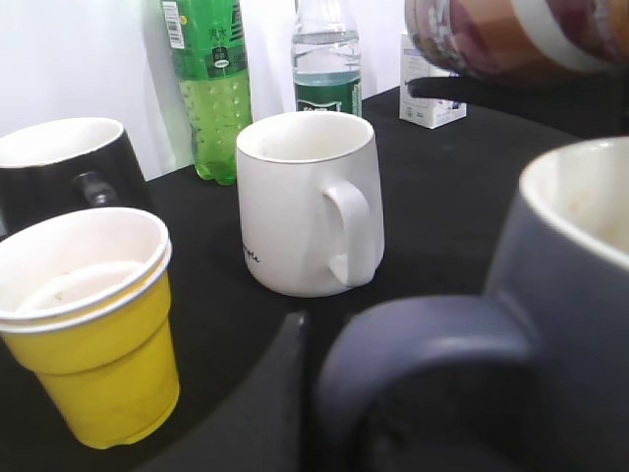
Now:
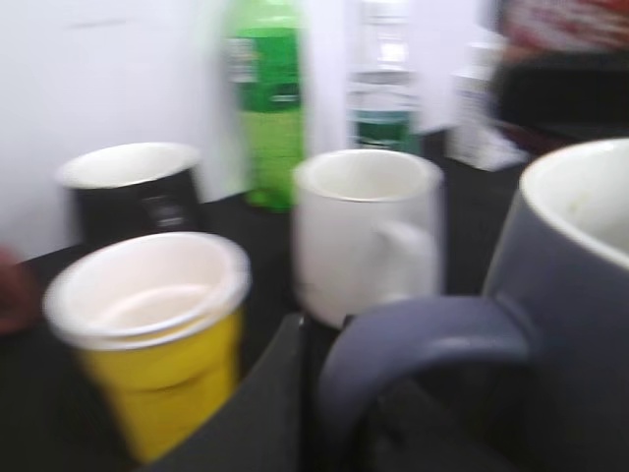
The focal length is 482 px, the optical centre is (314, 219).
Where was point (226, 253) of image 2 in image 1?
[158, 223]
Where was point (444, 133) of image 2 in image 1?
[396, 95]
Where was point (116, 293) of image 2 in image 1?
[41, 274]
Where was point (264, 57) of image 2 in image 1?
[198, 19]
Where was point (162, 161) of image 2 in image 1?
[94, 135]
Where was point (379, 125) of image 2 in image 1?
[325, 87]
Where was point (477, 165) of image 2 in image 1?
[427, 125]
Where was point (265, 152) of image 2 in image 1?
[209, 122]
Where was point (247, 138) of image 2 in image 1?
[188, 108]
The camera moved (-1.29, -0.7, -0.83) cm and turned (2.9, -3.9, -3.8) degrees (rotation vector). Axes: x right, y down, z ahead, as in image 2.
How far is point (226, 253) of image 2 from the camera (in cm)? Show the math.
Match in image 1: (158, 223)
Lens distortion: small
Without the rotation = (158, 223) rotated by (-2.9, 3.9, 3.8) degrees = (193, 238)
Parallax in x = 193 − 226 = -33 px
Pixels from centre = 193 − 314 = -121 px
Depth = (focal length × move right − pixels from centre × move ahead) ÷ parallax = (482 × (-1.29) − (-121) × (-0.83)) ÷ (-33) = (-621.78 − 100.43) ÷ (-33) = -722.21 ÷ (-33) = 21.9 cm
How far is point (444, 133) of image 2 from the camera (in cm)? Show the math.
Match in image 1: (396, 95)
Lens distortion: small
Without the rotation = (396, 95) rotated by (-2.9, 3.9, 3.8) degrees = (436, 126)
Parallax in x = 436 − 444 = -8 px, too small to triangulate
Depth ≈ 63.1 cm
